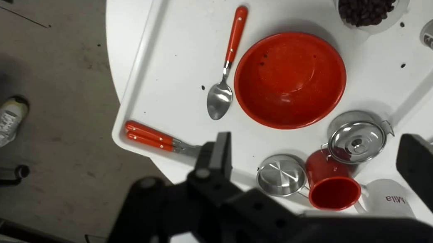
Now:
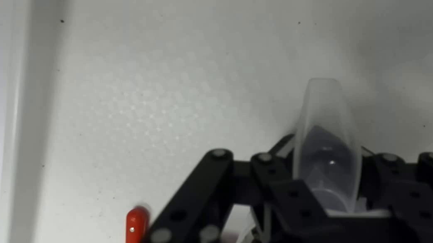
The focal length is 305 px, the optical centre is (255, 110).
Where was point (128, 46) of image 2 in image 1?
out of view
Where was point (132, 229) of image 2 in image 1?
[239, 18]
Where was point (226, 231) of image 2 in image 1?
on the gripper
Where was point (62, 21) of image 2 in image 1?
out of view
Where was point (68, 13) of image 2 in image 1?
out of view
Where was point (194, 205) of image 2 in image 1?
on the gripper
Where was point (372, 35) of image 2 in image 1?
out of view
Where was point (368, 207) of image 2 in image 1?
on the gripper
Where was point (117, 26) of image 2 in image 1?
out of view
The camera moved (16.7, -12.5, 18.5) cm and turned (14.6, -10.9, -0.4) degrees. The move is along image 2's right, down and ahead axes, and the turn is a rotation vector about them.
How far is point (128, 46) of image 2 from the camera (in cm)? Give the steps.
In image 1: out of view, so can't triangulate
Depth ≈ 22.7 cm
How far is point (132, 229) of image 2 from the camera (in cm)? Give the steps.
In image 1: (239, 18)
Lens distortion: small
With the camera's turn undone = (239, 18) rotated by (-14.6, 10.9, 0.4) degrees = (297, 98)
Disparity in x = 297 − 132 = 165 px
Pixels from centre = 297 − 255 = 42 px
Depth = (focal length × move right − pixels from centre × move ahead) / disparity = (305 × 16.7 − 42 × 18.5) / 165 = (5093.5 − 777) / 165 = 4316.5 / 165 = 26.2 cm
